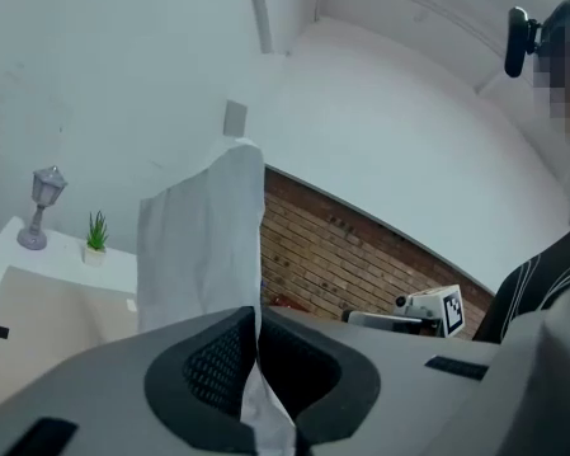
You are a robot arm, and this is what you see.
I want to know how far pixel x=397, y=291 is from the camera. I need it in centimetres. The depth is 122.0 centimetres.
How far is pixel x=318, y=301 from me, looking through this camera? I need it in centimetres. The depth is 121.5 centimetres.
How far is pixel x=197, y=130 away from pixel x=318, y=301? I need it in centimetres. ~123.4 centimetres
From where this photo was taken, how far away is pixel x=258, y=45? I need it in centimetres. Its depth is about 88.6 centimetres.
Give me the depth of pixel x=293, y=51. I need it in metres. Pixel x=293, y=51 sits about 1.140 metres away.
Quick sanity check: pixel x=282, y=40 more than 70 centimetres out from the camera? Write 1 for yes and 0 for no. 1
